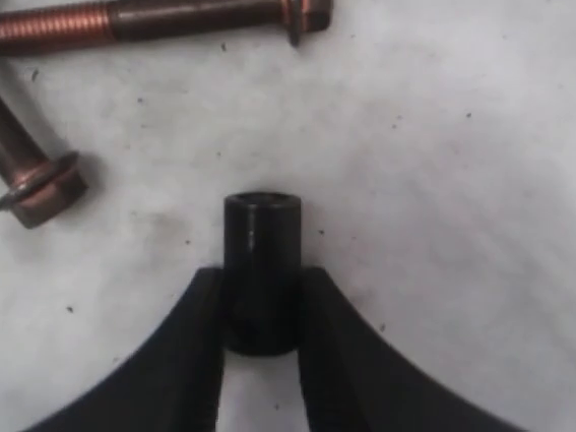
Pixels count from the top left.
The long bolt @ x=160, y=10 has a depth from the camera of 11.1 cm.
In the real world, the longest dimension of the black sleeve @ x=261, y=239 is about 3.6 cm.
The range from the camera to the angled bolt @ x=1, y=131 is 10.8 cm.
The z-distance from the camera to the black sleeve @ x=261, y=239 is 10.8 cm.
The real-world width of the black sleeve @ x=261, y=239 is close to 1.7 cm.
